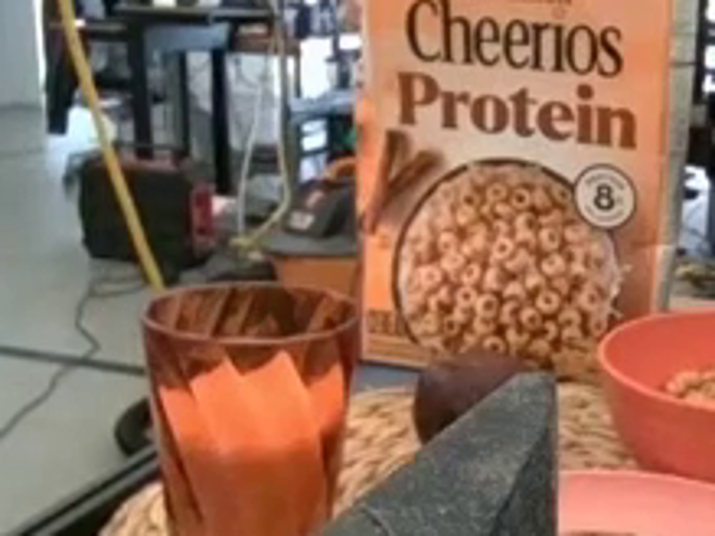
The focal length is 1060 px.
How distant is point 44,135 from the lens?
6369mm

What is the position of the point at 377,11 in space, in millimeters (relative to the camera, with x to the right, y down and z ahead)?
(15, -166, 698)

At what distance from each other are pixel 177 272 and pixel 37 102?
3101 mm

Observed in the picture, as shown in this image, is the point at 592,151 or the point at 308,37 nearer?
the point at 592,151

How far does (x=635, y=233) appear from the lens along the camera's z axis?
2.146 feet

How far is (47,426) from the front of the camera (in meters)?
2.867

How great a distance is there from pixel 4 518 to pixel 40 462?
270 mm

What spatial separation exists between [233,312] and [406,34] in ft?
0.891

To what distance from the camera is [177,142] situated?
457.2 cm

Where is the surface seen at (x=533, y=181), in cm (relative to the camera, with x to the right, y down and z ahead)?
(11.5, -5.6, 68.0)

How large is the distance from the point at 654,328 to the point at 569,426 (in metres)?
0.083

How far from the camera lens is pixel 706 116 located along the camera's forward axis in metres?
0.612

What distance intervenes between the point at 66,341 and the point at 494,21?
9.941ft

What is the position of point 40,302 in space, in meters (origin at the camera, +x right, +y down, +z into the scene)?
(-1.033, 0.115, 3.918)

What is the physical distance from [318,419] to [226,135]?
4.238 metres

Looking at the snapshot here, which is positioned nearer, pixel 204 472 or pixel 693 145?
pixel 204 472

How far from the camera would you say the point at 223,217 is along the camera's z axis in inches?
169.95

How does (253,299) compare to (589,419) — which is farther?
(589,419)

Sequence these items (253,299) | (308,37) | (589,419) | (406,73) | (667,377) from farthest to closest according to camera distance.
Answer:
(308,37)
(406,73)
(589,419)
(667,377)
(253,299)

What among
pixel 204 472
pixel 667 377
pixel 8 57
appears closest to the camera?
pixel 204 472

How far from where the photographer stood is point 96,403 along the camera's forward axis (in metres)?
2.997

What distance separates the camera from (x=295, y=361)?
428 millimetres

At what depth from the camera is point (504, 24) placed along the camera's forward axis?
65.5cm
